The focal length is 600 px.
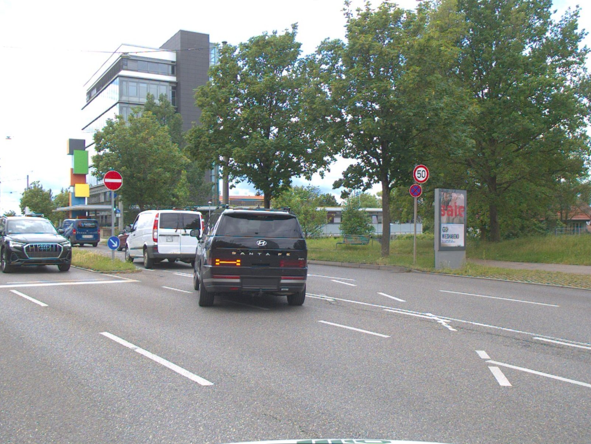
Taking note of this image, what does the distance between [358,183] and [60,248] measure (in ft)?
38.1

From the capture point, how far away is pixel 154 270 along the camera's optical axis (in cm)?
1967

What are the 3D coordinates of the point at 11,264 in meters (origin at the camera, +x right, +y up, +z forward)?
(-7.93, -1.13, 16.90)

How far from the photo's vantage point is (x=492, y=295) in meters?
13.0

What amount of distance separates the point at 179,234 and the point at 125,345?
40.1 feet

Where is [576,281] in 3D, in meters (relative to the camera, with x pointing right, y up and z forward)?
(7.67, -1.53, 16.07)

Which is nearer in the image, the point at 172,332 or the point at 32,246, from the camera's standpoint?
the point at 172,332

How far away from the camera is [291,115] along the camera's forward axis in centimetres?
2661

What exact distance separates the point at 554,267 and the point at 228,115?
15.3 meters

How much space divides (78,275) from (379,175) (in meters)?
11.5

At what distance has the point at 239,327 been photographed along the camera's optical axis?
8.53 m

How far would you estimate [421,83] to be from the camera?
20.5m

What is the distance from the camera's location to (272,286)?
9.60 m

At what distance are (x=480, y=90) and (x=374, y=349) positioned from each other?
21181mm

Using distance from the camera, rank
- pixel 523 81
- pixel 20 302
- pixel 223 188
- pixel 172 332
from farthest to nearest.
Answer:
pixel 223 188 > pixel 523 81 > pixel 20 302 > pixel 172 332

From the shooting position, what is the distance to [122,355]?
6.74m

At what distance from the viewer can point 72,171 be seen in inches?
3112

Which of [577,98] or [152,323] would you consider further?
[577,98]

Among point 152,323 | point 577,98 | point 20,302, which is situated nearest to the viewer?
point 152,323

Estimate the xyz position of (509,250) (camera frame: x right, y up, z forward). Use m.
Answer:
(9.07, -1.16, 25.03)

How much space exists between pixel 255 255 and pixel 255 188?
19402 mm

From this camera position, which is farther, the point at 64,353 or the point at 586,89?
the point at 586,89

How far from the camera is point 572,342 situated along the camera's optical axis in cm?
800
